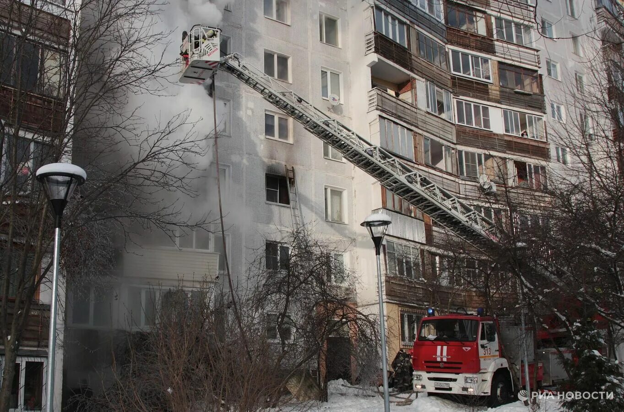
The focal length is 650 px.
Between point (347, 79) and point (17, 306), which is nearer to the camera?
point (17, 306)

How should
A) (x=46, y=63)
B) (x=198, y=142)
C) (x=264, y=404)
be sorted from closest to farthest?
(x=264, y=404) → (x=46, y=63) → (x=198, y=142)

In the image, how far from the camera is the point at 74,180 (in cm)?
859

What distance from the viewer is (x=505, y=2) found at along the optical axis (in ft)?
23.7

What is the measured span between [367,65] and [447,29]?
710 cm

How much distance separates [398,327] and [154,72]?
18.0 meters

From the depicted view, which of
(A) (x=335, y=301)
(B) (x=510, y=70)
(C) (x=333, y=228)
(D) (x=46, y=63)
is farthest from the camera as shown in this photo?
(B) (x=510, y=70)

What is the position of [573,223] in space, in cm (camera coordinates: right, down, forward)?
(585, 38, 1447)

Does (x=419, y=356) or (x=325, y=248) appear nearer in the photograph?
(x=419, y=356)

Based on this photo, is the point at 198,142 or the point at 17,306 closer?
the point at 17,306

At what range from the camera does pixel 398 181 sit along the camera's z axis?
2414cm

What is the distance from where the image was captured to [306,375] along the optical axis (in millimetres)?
18484

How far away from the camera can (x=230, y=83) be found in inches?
1014

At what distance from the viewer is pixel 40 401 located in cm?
1587

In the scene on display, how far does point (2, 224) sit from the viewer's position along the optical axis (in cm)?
1288

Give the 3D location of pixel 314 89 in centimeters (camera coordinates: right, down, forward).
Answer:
(12, -511, 2847)

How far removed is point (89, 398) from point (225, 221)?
10.2 metres

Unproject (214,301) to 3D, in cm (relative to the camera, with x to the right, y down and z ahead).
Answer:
(-235, 231, 1559)

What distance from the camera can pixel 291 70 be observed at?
2797cm

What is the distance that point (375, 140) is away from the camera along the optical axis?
91.3 ft

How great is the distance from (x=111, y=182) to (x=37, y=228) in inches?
77.8

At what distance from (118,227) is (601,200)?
531 inches

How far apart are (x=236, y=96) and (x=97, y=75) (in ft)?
38.4
